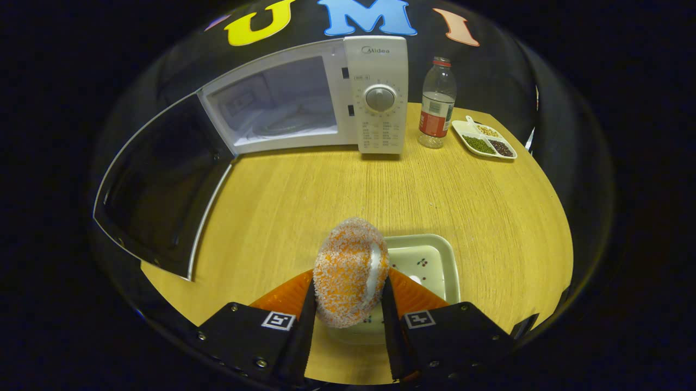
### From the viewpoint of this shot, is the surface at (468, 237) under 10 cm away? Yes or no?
No

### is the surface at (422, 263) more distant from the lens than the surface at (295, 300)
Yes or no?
Yes

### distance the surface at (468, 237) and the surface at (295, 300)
22.9 cm

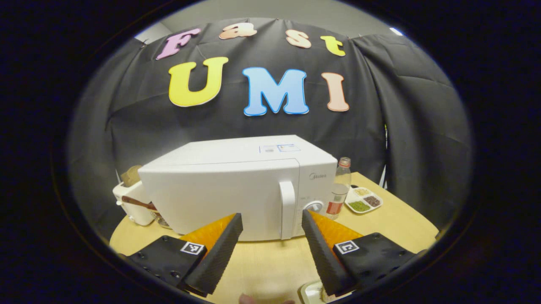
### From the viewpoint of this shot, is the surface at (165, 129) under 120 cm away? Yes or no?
Yes

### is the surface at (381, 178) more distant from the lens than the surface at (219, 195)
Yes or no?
Yes

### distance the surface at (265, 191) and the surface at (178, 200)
19.3 cm

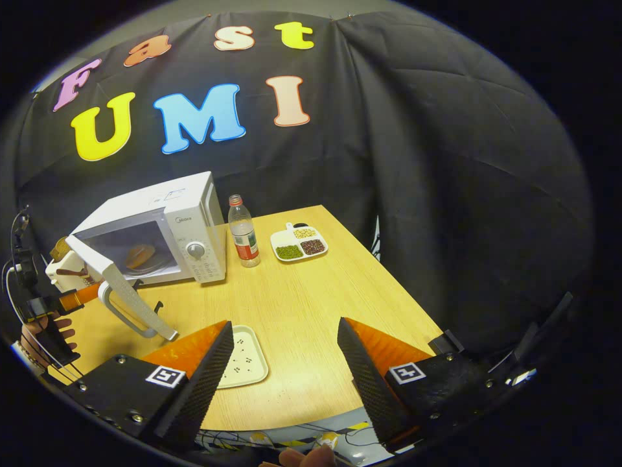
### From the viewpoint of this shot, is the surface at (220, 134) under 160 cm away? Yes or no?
Yes

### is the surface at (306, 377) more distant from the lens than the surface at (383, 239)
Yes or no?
No

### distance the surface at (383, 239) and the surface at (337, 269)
43.6 cm

